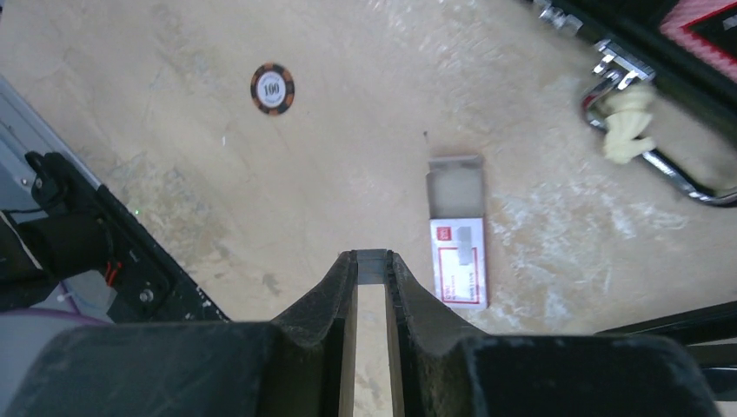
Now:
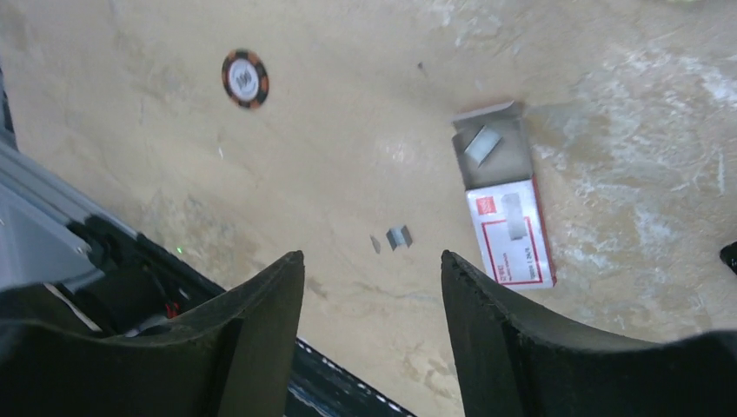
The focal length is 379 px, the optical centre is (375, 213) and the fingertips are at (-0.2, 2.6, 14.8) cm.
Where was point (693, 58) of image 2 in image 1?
[609, 197]
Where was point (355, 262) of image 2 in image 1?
[316, 271]
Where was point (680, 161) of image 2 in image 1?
[585, 263]
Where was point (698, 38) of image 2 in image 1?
[615, 186]
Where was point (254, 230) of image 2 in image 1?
[229, 217]
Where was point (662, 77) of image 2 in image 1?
[588, 203]
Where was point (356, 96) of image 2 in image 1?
[366, 138]
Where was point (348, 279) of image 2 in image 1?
[304, 284]
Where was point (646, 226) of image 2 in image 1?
[551, 303]
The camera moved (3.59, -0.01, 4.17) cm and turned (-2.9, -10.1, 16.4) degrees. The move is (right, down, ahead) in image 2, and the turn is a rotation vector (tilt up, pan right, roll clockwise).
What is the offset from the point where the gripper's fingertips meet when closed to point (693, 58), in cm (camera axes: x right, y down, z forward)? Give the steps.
In image 1: (609, 197)
Lens distortion: small
Without the rotation = (609, 197) rotated by (2.9, 10.1, -16.4) degrees = (695, 89)
Shift in y = 89 - 58 = 31 px
Pixels from centre = 89 - 213 = -124 px
Depth = (focal length * move down - pixels from centre * move ahead) / shift = (379 * (-0.01) - (-124) * 4.17) / 31 = (-3.79 - (-517.08)) / 31 = 513.29 / 31 = 16.6 cm
Right of the camera ~ 14.2 cm
Down from the camera ~ -6.9 cm
From the fingertips = (right, down, depth) - fingertips = (14.2, -6.9, 16.6) - (-0.2, 2.6, 14.8) = (14.4, -9.5, 1.8) cm
Between the fingers? no
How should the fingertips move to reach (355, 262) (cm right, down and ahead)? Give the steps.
In image 1: (316, 271)
Lens distortion: small
Without the rotation = (316, 271) rotated by (2.9, 10.1, -16.4) degrees = (398, 256)
Shift in x = 398 - 355 = 43 px
Pixels from centre = 398 - 375 = 23 px
Depth = (focal length * move right - pixels from centre * move ahead) / shift = (379 * 3.59 - 23 * 4.17) / 43 = (1360.61 - 95.91) / 43 = 1264.7 / 43 = 29.4 cm
Right of the camera = (x - centre x) * depth / focal length = (355 - 375) * 29.4 / 379 = -1.6 cm
Down from the camera = (y - centre y) * depth / focal length = (262 - 213) * 29.4 / 379 = 3.8 cm
From the fingertips = (right, down, depth) - fingertips = (-1.6, 3.8, 29.4) - (-0.2, 2.6, 14.8) = (-1.4, 1.2, 14.6) cm
Between the fingers? no
